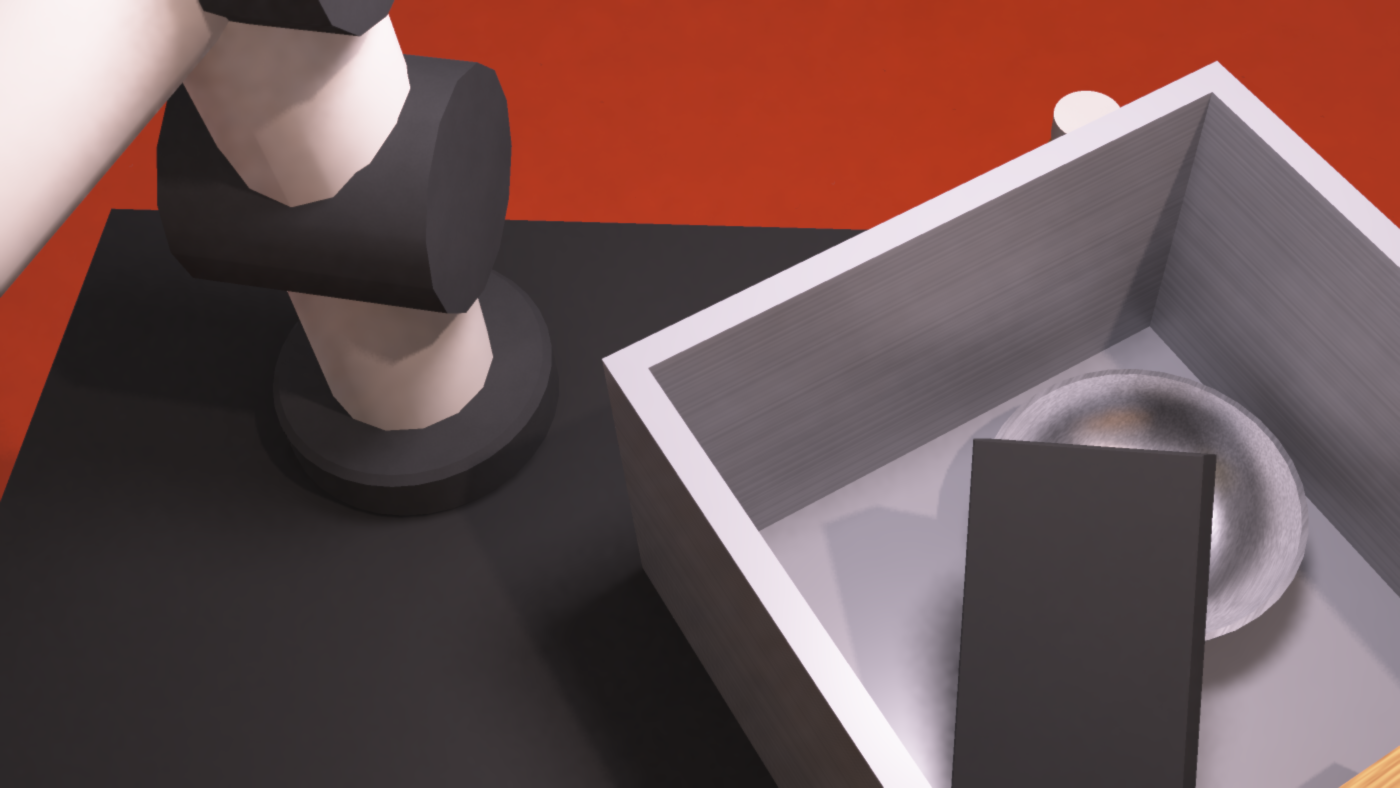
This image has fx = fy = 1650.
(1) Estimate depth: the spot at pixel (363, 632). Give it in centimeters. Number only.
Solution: 77.4
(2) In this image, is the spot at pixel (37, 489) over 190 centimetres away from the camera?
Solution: No
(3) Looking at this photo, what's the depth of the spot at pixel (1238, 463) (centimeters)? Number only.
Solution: 77.0
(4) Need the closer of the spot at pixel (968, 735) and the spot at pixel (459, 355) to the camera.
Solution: spot at pixel (968, 735)
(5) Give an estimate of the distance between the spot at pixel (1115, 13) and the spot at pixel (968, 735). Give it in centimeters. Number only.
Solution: 139.5
